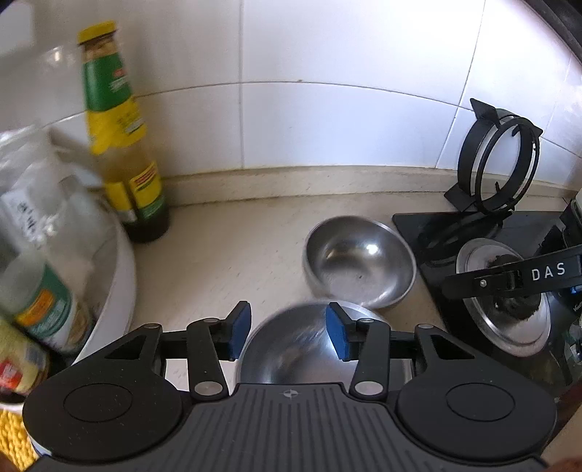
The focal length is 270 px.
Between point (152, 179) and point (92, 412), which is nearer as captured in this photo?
point (92, 412)

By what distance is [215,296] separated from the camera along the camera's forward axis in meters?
0.278

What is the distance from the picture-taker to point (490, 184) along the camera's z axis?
0.435 meters

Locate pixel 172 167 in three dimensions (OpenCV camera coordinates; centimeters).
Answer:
(-15.9, -10.5, 33.4)

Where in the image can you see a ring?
[498, 160]

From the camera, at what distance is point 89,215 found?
241 millimetres

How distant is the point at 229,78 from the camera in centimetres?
26.2

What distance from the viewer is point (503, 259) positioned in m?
0.295

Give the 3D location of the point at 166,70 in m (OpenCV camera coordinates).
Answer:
(-0.139, -0.196, 0.235)

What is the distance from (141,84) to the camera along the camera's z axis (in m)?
0.238

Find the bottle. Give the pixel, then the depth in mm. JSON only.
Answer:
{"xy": [120, 145], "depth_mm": 214}

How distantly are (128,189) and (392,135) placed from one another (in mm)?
354

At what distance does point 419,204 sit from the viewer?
0.405 metres

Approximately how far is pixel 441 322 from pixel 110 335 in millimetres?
343

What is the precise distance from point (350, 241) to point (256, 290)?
0.116m

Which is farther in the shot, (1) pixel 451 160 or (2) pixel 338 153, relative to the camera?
(1) pixel 451 160

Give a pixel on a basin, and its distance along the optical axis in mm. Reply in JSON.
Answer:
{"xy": [120, 276], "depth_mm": 221}

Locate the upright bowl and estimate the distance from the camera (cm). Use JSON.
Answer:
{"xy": [358, 260], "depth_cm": 29.8}

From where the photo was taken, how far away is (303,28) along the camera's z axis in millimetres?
228

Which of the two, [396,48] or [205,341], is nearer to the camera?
[205,341]

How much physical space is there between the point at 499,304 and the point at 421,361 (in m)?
0.302
